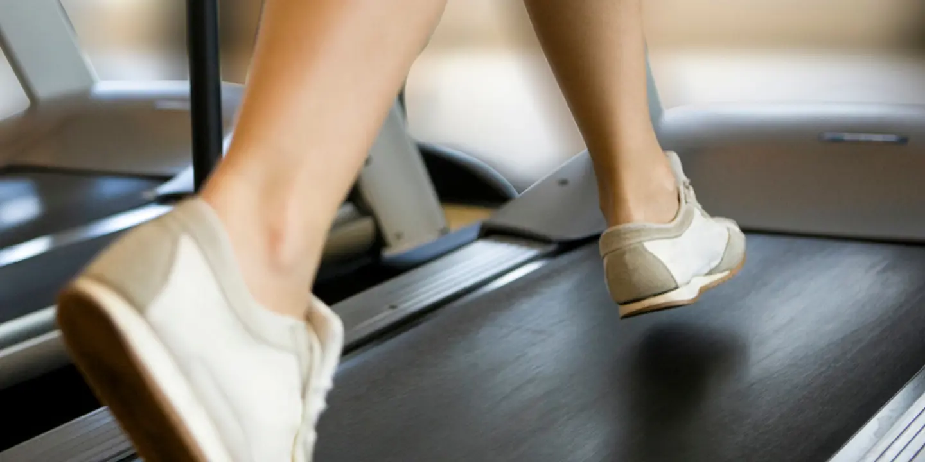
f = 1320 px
distance from camera to the sneaker at [670, 255]?
[1] 1.70 m [2] 0.80 m [3] 2.48 m [4] 1.16 m
[1] 1.70 m
